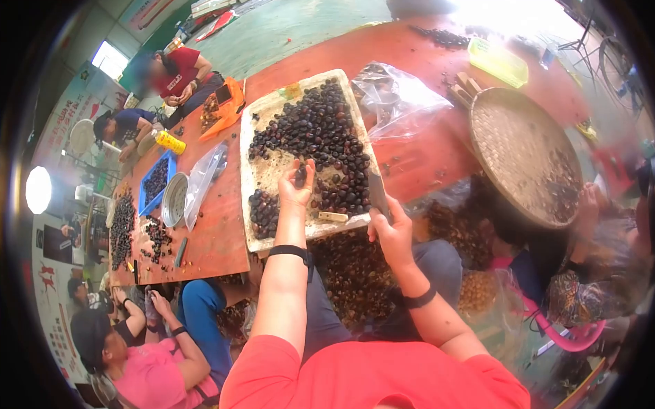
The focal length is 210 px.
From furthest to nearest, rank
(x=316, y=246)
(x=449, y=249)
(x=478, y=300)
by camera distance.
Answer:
(x=316, y=246)
(x=478, y=300)
(x=449, y=249)

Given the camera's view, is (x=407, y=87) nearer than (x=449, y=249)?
No

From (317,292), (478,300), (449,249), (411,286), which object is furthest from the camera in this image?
(478,300)

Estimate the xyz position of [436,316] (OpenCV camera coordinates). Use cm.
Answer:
(20.4, 21.4, 32.5)

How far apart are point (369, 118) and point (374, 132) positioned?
9.2 centimetres

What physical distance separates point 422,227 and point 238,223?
75.9cm

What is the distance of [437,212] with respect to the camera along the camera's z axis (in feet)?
2.77

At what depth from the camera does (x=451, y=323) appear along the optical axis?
1.018 feet

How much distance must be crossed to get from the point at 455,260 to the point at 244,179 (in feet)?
2.23

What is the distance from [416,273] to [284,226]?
0.29 m

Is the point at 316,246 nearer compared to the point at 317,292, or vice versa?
the point at 317,292

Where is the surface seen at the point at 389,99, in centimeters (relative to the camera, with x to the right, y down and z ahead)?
(18.2, -31.7, 56.6)

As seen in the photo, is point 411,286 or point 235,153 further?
point 235,153

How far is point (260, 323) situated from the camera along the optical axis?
0.920 ft

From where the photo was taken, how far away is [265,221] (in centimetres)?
62.5

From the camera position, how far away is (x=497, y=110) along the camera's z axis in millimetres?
512

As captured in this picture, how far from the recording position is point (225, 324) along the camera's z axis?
110.9cm

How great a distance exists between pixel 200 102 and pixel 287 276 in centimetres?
168.4

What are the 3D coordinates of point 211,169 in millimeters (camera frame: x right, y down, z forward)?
(-408, -123, 660)

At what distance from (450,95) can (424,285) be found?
24.99 inches

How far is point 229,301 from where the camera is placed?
112.4 centimetres

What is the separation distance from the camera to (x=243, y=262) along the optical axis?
0.63m

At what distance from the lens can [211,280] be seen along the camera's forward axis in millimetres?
1115
